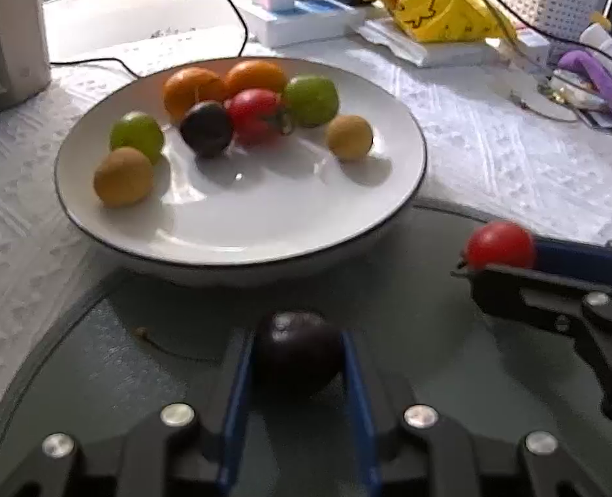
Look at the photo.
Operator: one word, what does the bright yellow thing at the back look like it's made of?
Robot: Plastic
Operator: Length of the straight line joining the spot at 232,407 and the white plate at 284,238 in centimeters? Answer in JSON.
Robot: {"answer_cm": 9.4}
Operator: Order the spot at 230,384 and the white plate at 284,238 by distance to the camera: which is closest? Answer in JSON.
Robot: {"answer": "spot at 230,384"}
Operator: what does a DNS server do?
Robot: translates domain names to IP addresses
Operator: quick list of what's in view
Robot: plate, small round fruits, two grippers, tablecloth, yellow bag, cables
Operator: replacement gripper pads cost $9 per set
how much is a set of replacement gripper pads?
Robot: A set of replacement gripper pads costs $9.
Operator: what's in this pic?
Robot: A gripper is closed around a dark round fruit in front of a plate of small colorful fruits, while another gripper at the right is by a red one.
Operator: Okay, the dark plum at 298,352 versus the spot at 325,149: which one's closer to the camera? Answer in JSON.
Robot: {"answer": "dark plum at 298,352"}
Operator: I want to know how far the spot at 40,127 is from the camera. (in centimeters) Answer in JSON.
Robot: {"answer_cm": 22.5}
